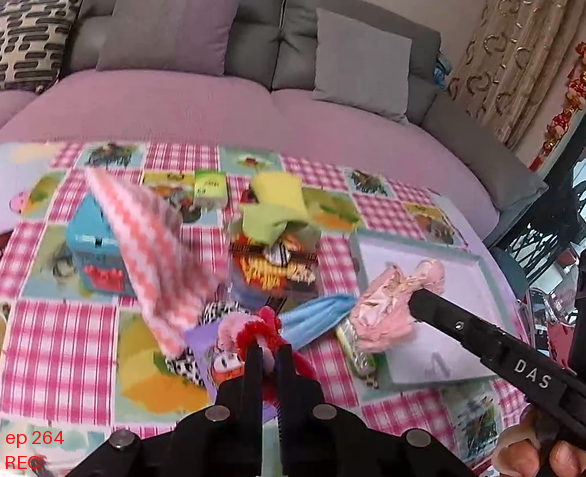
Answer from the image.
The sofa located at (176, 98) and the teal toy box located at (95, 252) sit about 60.3cm from each other.
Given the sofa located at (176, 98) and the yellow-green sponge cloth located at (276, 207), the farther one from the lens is the sofa.
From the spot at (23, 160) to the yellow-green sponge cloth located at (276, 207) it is 45.9cm.
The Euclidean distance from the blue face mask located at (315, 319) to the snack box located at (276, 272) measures 6.2cm.
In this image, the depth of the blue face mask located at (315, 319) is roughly 27.2cm.
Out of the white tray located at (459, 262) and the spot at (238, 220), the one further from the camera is the white tray located at (459, 262).
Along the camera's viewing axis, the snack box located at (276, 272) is 30.0cm out.
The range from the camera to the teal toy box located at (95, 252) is 22.5cm.
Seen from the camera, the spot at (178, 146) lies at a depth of 50.9cm.
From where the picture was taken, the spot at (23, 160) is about 36.6cm away.
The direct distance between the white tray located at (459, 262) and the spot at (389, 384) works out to 33.0cm.
